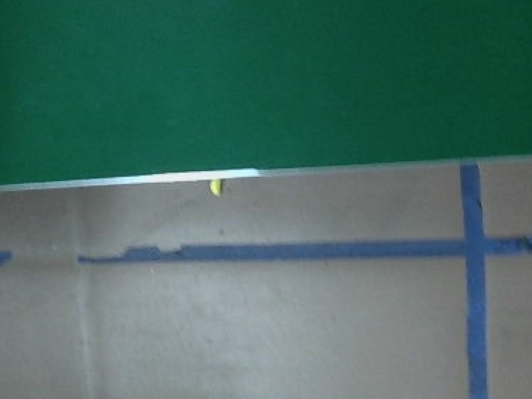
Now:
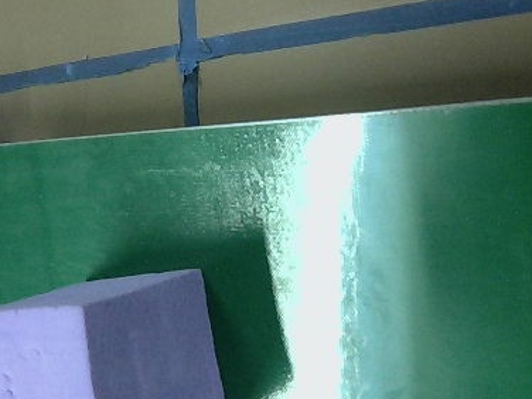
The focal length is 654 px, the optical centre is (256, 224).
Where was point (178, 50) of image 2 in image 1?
out of view
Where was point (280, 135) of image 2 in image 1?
out of view
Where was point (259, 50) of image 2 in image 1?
out of view
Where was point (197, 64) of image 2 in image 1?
out of view
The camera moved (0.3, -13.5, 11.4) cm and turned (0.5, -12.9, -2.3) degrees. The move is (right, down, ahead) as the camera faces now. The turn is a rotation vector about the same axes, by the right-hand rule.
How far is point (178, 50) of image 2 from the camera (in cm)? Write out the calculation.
In image 1: out of view, so can't triangulate
Depth by eye ≈ 30.7 cm
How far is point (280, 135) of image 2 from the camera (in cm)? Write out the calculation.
In image 1: out of view, so can't triangulate
Depth by eye ≈ 21.2 cm
